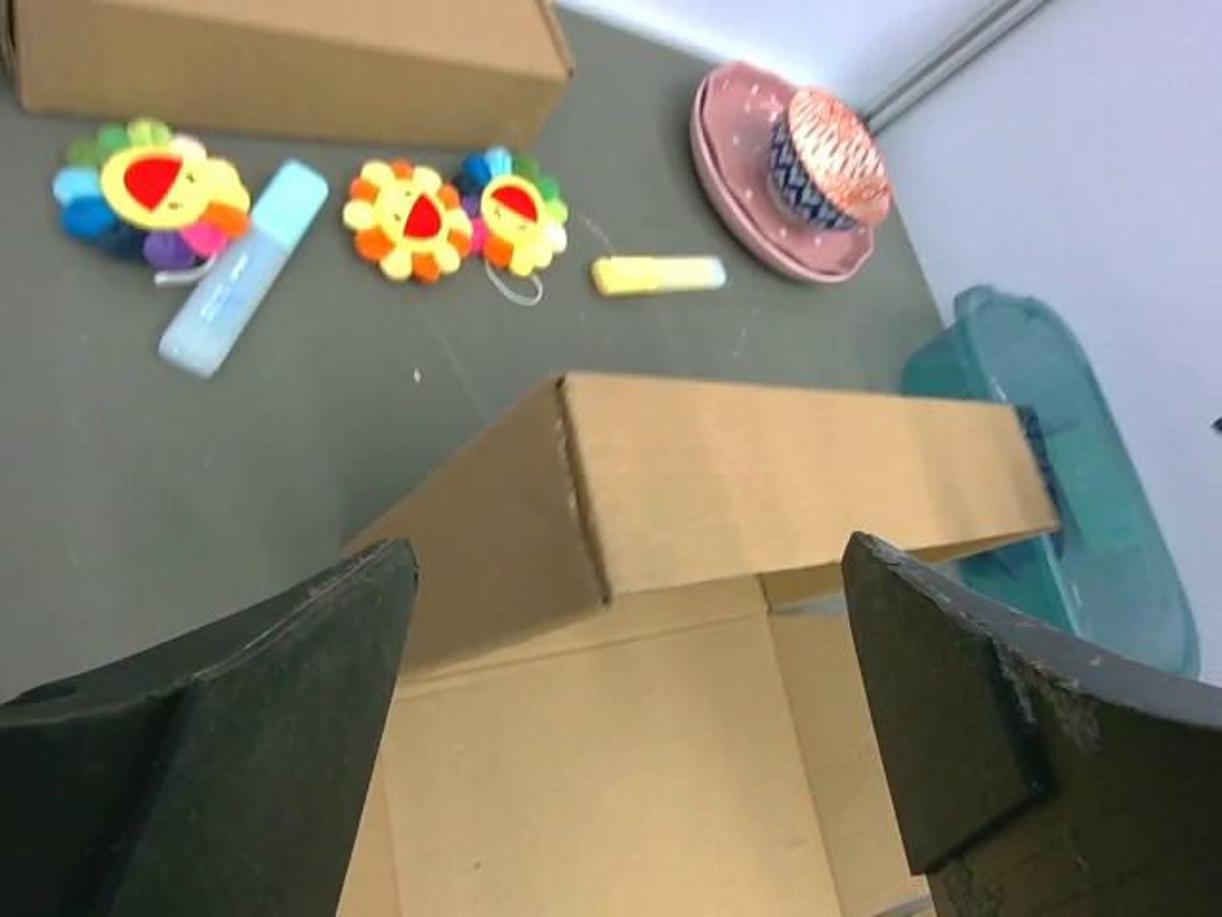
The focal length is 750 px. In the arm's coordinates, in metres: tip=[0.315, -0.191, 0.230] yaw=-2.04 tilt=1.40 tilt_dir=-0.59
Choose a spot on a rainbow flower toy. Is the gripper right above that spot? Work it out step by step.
Rainbow flower toy: pixel (142, 191)
Going straight down, the gripper lands at: (327, 705)
Gap right in the picture ≈ -0.121 m
Gap up in the picture ≈ 0.188 m
Picture right, in the arm's axes = (cos(yaw), sin(yaw)) = (cos(-2.04), sin(-2.04)) = (-0.452, -0.892)
Picture up, in the arm's axes = (-sin(yaw), cos(yaw)) = (0.892, -0.452)
Move = gap right * picture right + gap up * picture up = -0.121 * (-0.452, -0.892) + 0.188 * (0.892, -0.452) = (0.222, 0.023) m
Goal = tip + move = (0.315, -0.191) + (0.222, 0.023) = (0.537, -0.168) m
Distance to move = sqrt(0.222^2 + 0.023^2) = 0.223 m
Lined up (within 0.02 m)? 0.223 >= 0.02, so no
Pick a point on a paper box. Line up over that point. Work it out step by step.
Paper box: pixel (396, 71)
Going straight down, the gripper lands at: (327, 705)
Gap right in the picture ≈ -0.042 m (measured parallel to the ground, though from here the point appears right of the landing spot)
Gap up in the picture ≈ 0.290 m
Picture right, in the arm's axes = (cos(yaw), sin(yaw)) = (cos(-2.04), sin(-2.04)) = (-0.452, -0.892)
Picture up, in the arm's axes = (-sin(yaw), cos(yaw)) = (0.892, -0.452)
Move = gap right * picture right + gap up * picture up = -0.042 * (-0.452, -0.892) + 0.290 * (0.892, -0.452) = (0.278, -0.094) m
Goal = tip + move = (0.315, -0.191) + (0.278, -0.094) = (0.593, -0.285) m
Distance to move = sqrt(0.278^2 + (-0.094)^2) = 0.293 m
Already lined up (within 0.02 m)? 0.293 >= 0.02, so no
